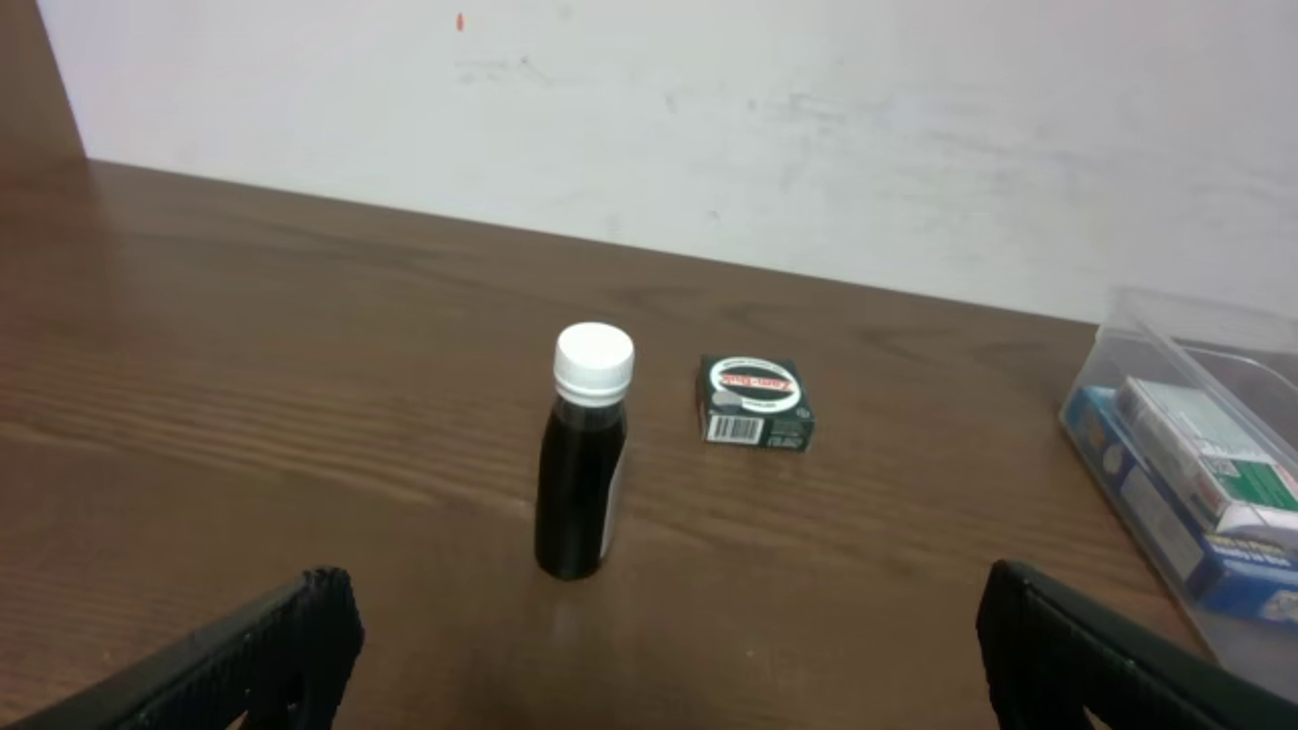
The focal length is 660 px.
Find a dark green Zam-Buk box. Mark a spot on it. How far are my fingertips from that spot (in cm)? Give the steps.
Where the fingertips would meet: pixel (648, 599), depth ~ 9.5 cm
Dark green Zam-Buk box: pixel (755, 408), depth ~ 38.1 cm
Ahead = object depth - fingertip depth = 38.1 - 9.5 = 28.6 cm
Right of the fingertips ~ 5.9 cm
Down from the fingertips ~ -0.9 cm
Straight-line distance = sqrt(ahead**2 + right**2 + down**2) = sqrt(28.6**2 + 5.9**2 + (-0.9)**2) = 29.2 cm
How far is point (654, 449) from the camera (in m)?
0.377
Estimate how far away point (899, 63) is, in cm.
52.1
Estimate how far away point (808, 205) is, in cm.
58.5
